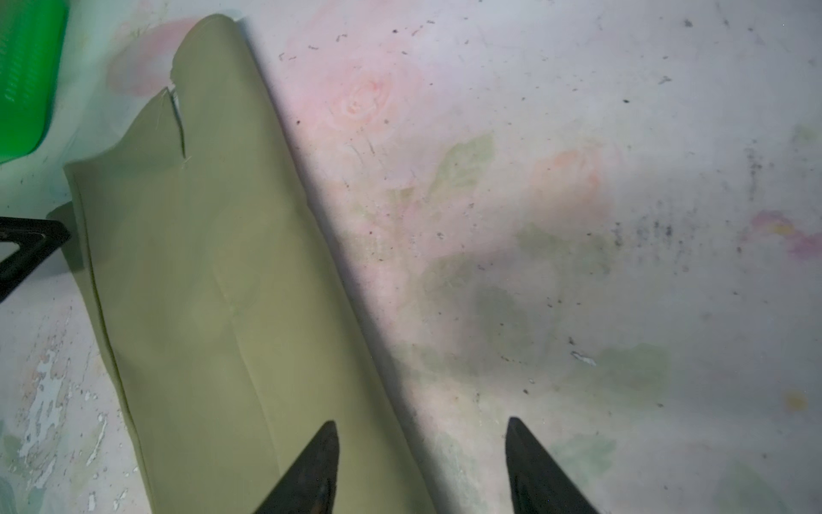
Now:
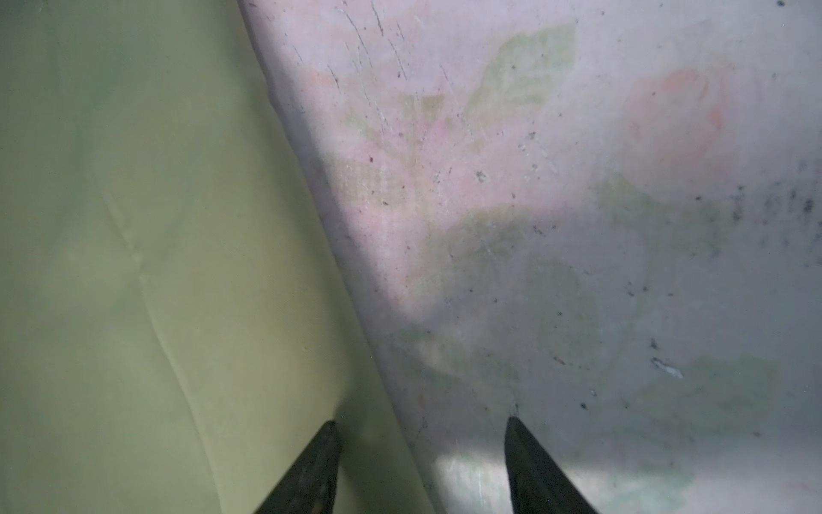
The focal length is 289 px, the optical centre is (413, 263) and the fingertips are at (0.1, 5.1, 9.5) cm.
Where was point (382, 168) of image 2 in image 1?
[378, 237]
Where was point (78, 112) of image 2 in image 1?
[203, 224]
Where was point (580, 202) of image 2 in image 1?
[508, 245]
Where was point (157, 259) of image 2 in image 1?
[243, 308]
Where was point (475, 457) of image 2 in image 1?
[451, 436]
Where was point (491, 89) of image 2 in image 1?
[443, 179]
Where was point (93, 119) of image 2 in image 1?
[210, 228]
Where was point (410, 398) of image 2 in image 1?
[404, 394]
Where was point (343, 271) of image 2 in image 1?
[355, 307]
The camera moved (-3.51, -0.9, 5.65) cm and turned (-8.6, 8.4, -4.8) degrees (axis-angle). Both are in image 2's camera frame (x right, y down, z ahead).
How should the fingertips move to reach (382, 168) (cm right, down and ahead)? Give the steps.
Same point in image 1: (378, 237)
Lens distortion: small
Corrected for the turn = (378, 237) rotated by (8.6, -8.4, 4.8) degrees = (337, 186)
Shift in x = 337 - 382 = -45 px
Pixels from centre = 337 - 413 = -76 px
Depth = (focal length * move right - pixels from centre * move ahead) / shift = (289 * (-3.51) - (-76) * 5.65) / (-45) = (-1014.39 - (-429.4)) / (-45) = -584.99 / (-45) = 13.0 cm
Right of the camera: about -1.4 cm
Down from the camera: about -4.0 cm
Offset = (right, down, depth) - fingertips = (-1.4, -4.0, 13.0) - (0.1, 5.1, 9.5) = (-1.5, -9.1, 3.5) cm
If I closed now, would that point be between the fingertips? no
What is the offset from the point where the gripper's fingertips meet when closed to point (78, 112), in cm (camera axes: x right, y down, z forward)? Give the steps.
Same point in image 1: (203, 224)
Lens distortion: small
Corrected for the turn = (203, 224) rotated by (8.6, -8.4, 4.8) degrees = (126, 147)
Shift in x = 126 - 78 = 48 px
Pixels from centre = 126 - 413 = -287 px
Depth = (focal length * move right - pixels from centre * move ahead) / shift = (289 * (-3.51) - (-287) * 5.65) / 48 = (-1014.39 - (-1621.55)) / 48 = 607.16 / 48 = 12.6 cm
Right of the camera: about -14.6 cm
Down from the camera: about -6.3 cm
Offset = (right, down, depth) - fingertips = (-14.6, -6.3, 12.6) - (0.1, 5.1, 9.5) = (-14.7, -11.4, 3.1) cm
If I closed now, would that point be between the fingertips? no
